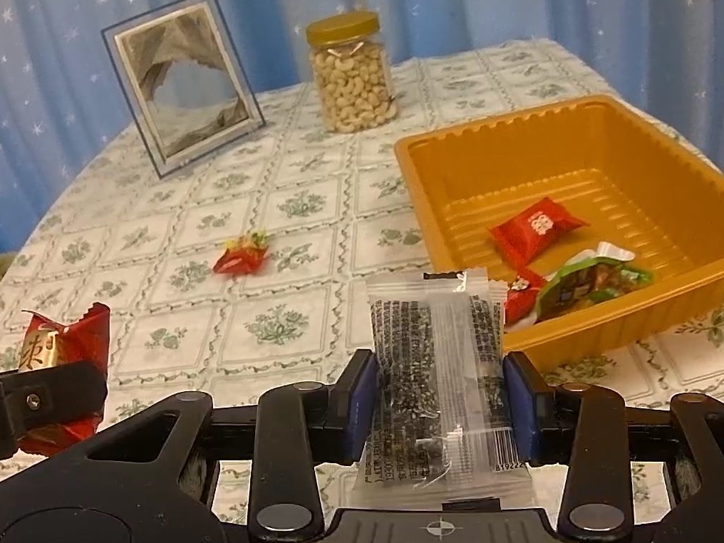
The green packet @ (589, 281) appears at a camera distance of 0.345 m.
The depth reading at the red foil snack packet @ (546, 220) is 0.401 m.
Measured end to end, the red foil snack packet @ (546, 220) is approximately 0.061 m.
